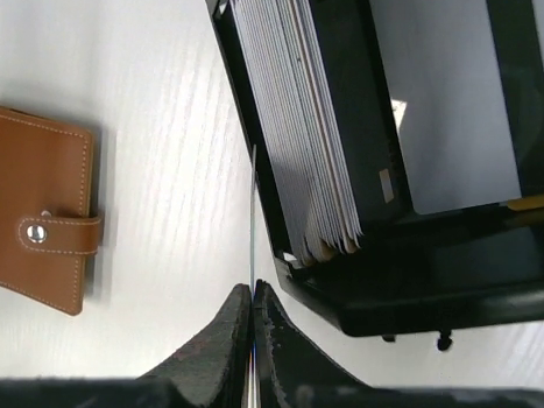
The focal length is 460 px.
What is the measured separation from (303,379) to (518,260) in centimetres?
7.5

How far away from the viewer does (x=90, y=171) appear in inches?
9.14

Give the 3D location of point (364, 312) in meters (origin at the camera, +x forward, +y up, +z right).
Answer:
(0.114, -0.028, 0.023)

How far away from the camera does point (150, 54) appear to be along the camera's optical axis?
21.7cm

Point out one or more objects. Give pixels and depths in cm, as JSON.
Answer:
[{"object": "card holder", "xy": [39, 225], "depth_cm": 23.1}, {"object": "black box", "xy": [440, 297], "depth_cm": 10.8}]

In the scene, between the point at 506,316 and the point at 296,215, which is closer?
the point at 506,316

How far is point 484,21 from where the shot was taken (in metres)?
0.161

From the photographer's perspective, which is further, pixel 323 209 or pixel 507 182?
pixel 507 182

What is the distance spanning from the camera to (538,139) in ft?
0.527

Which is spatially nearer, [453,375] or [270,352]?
[270,352]

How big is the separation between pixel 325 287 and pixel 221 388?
2.68 inches

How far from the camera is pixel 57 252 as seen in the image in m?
0.235

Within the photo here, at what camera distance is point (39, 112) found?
9.91 inches

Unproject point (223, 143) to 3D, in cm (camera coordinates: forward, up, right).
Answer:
(21.0, 2.7, -2.2)

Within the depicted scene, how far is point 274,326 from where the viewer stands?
4.07 inches

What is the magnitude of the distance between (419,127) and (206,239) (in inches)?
4.34

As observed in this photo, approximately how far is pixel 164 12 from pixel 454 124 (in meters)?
0.135

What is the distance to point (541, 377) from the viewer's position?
0.568 ft
